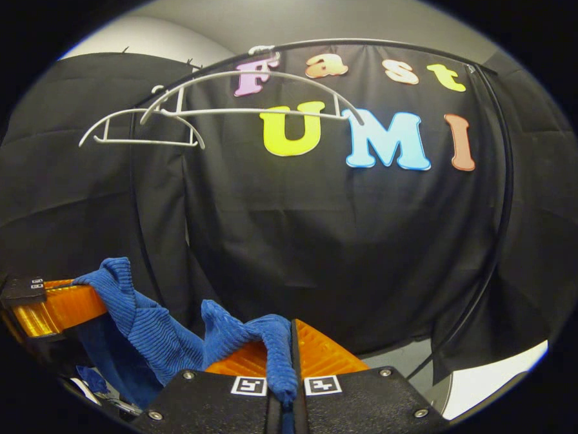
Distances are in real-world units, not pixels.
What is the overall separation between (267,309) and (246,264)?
273 mm

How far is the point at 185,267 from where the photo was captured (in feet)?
3.311

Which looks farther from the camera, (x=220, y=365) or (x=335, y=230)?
(x=335, y=230)

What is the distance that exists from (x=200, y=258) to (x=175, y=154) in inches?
26.72

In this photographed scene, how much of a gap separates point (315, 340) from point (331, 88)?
107.2 centimetres

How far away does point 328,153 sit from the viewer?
0.822 meters

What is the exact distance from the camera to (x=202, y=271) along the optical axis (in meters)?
0.988

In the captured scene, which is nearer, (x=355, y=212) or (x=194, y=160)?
(x=355, y=212)

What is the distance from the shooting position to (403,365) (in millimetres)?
707

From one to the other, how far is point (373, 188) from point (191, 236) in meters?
0.927

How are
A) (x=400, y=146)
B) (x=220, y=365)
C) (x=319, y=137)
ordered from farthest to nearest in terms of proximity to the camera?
(x=319, y=137), (x=400, y=146), (x=220, y=365)

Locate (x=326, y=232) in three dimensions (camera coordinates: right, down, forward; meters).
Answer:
(0.151, 0.069, 0.828)

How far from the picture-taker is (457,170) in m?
0.663

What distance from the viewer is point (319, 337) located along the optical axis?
0.107 meters

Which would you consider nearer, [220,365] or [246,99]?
[220,365]

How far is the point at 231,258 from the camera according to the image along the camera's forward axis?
36.76 inches

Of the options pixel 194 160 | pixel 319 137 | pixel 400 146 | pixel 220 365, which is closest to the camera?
pixel 220 365

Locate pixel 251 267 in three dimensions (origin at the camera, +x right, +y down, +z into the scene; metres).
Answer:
(-0.172, 0.261, 0.907)

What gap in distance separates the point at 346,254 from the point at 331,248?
2.63 inches

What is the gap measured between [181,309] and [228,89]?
1.460 metres

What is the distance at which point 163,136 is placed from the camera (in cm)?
88.8

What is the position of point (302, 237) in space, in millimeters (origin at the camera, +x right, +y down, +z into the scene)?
(55, 98, 854)

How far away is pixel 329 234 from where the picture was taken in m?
0.824
